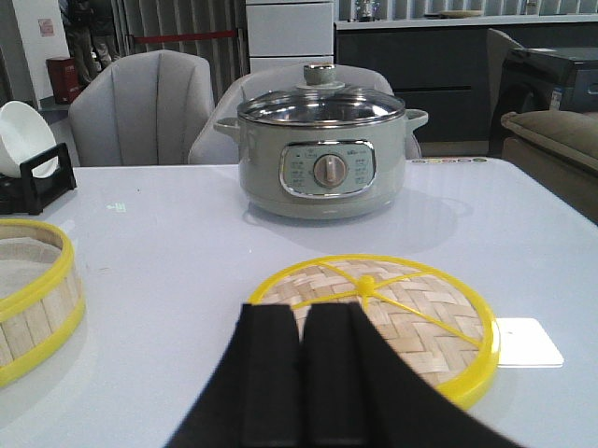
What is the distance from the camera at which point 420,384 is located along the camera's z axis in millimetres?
81

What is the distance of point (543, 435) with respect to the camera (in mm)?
310

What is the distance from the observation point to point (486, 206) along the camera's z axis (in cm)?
67.0

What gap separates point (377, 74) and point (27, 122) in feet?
2.237

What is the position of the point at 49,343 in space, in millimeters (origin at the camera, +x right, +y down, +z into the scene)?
(-210, 111, 396)

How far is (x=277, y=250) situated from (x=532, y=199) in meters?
0.401

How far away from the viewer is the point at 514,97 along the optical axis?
2.040m

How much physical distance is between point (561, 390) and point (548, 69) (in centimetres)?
174.3

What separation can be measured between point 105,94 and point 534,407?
1.470 m

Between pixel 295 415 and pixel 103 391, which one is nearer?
pixel 295 415

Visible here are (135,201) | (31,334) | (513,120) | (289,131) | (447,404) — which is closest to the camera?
(447,404)

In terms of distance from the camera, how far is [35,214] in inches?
26.83

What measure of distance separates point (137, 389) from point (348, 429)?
0.328 meters

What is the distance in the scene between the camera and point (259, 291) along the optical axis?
0.441 meters

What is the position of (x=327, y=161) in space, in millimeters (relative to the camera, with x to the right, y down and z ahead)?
(38, -63, 562)

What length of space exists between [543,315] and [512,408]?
132mm

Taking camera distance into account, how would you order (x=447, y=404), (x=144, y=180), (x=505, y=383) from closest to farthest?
(x=447, y=404)
(x=505, y=383)
(x=144, y=180)

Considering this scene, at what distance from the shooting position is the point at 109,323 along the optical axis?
43.9 centimetres

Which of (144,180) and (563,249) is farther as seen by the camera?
(144,180)

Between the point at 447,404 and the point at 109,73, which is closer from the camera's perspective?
the point at 447,404

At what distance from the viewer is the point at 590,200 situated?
1199 millimetres

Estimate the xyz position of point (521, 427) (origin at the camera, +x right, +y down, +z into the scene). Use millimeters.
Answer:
(154, 146, 317)

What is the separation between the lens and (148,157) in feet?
5.062
